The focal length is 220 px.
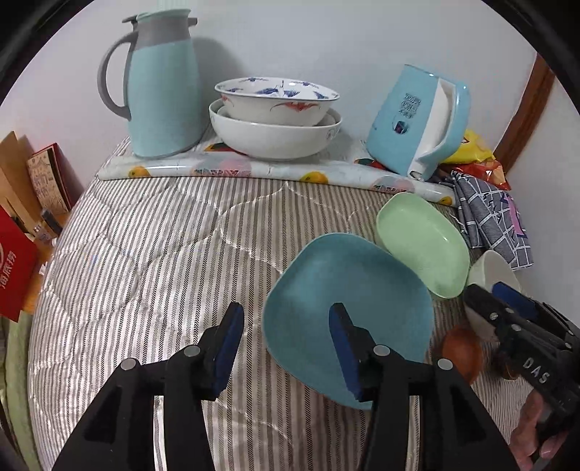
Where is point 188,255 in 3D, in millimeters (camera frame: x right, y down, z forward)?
(-99, 3, 209)

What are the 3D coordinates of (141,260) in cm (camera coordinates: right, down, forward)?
(-15.2, 0.9, 19.7)

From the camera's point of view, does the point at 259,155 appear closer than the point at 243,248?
No

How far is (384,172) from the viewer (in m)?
0.297

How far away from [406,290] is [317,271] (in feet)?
0.289

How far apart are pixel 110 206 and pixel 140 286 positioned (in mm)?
140

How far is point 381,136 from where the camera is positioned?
1.034 ft

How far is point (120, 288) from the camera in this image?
0.579 ft

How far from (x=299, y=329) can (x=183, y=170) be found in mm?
239

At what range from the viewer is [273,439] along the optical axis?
13.0 centimetres

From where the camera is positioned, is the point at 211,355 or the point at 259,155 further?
the point at 259,155

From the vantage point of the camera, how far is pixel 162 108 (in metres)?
0.224

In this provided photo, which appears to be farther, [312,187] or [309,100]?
[312,187]

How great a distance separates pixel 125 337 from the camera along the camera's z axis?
153 millimetres

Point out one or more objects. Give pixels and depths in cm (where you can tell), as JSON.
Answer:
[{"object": "fruit-print mat", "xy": [254, 170], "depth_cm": 26.6}, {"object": "blue square plate", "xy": [348, 308]}, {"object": "white bowl", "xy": [493, 272]}, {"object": "small brown bowl", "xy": [464, 351], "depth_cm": 17.1}, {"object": "teal thermos jug", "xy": [160, 83], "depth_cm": 19.3}, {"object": "blue kettle", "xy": [417, 123], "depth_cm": 25.6}]

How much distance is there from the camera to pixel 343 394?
0.133 m

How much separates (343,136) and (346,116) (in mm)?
47

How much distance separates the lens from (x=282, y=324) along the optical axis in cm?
16.5
